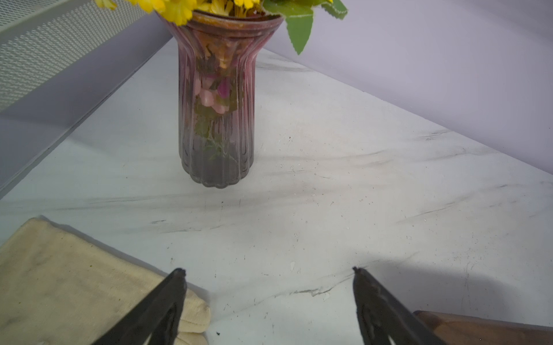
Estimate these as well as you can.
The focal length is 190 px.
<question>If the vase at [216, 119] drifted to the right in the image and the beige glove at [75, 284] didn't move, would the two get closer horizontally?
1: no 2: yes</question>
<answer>1</answer>
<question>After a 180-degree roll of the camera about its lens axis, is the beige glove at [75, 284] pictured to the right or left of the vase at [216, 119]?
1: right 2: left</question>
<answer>1</answer>
